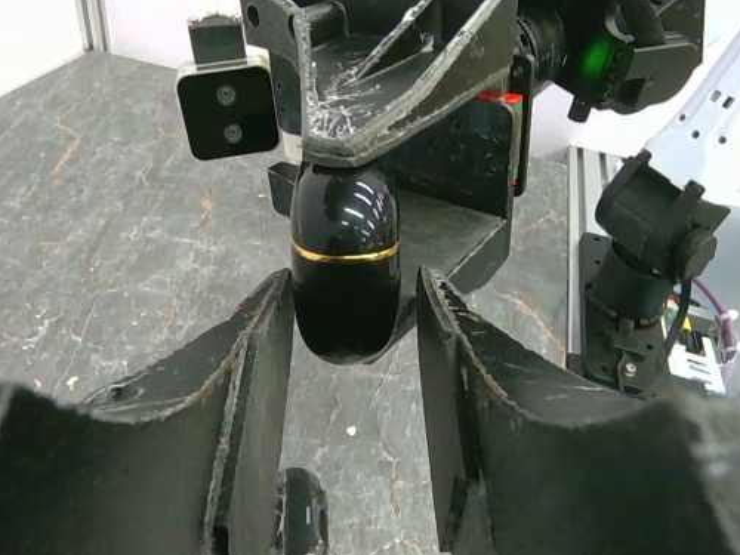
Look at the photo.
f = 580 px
In reality, the dark blob located at (x=345, y=215) is 0.02 m wide.
From the viewpoint of this photo, the dark blob located at (x=345, y=215) is 0.11 m away.
